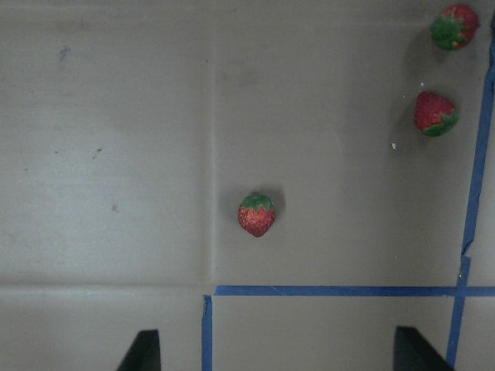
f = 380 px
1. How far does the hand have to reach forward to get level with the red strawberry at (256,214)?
Approximately 159 millimeters
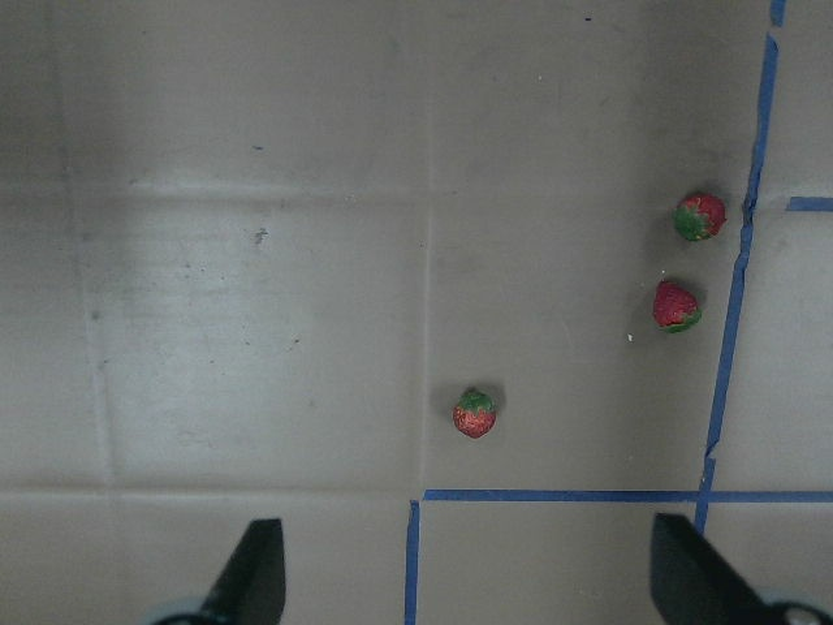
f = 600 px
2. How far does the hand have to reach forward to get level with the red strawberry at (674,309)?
Approximately 272 millimeters
